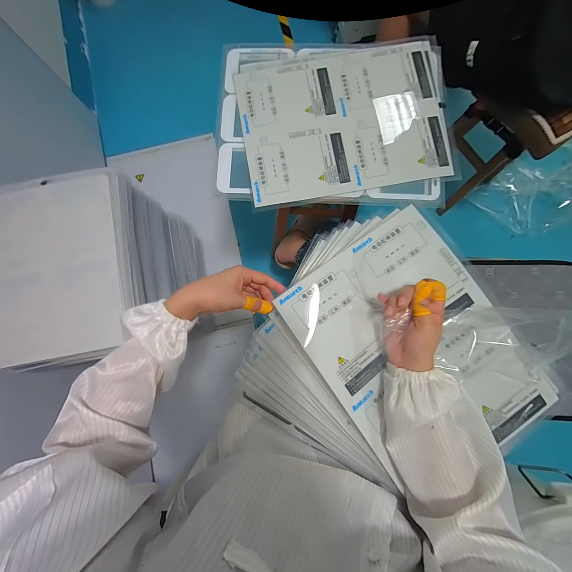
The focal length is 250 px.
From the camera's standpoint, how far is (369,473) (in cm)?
37.7

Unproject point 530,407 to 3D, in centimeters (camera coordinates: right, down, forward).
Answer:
(36.5, 18.2, 37.6)

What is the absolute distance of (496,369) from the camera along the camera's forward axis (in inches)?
15.12

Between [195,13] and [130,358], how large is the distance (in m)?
2.503

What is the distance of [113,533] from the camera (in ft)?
0.670

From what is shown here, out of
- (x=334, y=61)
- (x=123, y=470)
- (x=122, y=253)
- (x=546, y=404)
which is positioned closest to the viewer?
(x=123, y=470)

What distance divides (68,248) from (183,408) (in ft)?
2.398

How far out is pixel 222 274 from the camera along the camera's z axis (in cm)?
34.9

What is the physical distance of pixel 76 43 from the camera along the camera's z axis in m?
1.231

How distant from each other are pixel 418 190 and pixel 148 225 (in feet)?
2.117

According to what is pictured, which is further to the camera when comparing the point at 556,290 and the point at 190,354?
the point at 190,354

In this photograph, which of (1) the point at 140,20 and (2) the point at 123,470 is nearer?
(2) the point at 123,470

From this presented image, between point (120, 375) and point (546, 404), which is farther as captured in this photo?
point (546, 404)

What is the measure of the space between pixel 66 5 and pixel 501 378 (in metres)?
2.198

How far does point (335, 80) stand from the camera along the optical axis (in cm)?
48.1

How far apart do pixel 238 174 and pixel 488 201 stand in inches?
44.80

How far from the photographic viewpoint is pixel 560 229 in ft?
3.504

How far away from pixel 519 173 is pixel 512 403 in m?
1.130

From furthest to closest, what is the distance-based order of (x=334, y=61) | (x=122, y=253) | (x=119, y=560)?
1. (x=122, y=253)
2. (x=334, y=61)
3. (x=119, y=560)

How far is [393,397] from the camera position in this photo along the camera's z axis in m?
0.337

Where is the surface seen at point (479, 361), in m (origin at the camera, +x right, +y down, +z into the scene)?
(0.290, 0.114, 0.378)

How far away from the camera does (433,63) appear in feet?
1.583

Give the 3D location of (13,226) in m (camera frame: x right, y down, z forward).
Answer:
(-0.598, -0.130, 0.553)
